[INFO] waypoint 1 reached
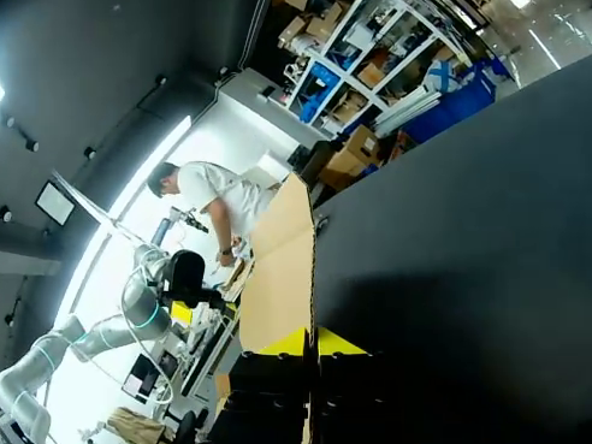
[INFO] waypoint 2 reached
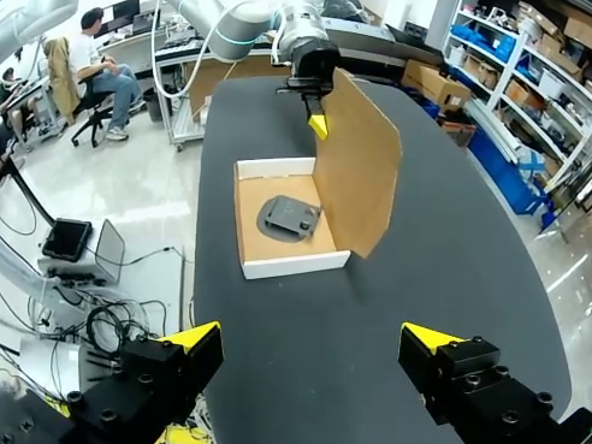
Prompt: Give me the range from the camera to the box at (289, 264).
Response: 1.1 ft

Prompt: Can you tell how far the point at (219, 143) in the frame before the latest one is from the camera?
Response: 11.5 ft

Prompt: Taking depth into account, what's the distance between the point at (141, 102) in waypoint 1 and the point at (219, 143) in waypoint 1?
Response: 4.6 ft

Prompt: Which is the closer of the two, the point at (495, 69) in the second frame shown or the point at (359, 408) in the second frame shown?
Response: The point at (359, 408) in the second frame shown

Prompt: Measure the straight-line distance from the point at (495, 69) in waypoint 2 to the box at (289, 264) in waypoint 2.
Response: 10.5 ft

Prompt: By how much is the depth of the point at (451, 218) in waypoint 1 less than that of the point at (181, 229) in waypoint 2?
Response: 3.3 ft

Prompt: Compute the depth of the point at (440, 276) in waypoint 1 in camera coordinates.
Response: 0.7 ft

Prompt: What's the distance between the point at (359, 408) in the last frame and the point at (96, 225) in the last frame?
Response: 3.7 ft

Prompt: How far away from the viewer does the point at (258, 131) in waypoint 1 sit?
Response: 12.1 ft

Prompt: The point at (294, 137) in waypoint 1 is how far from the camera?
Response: 11.7 ft

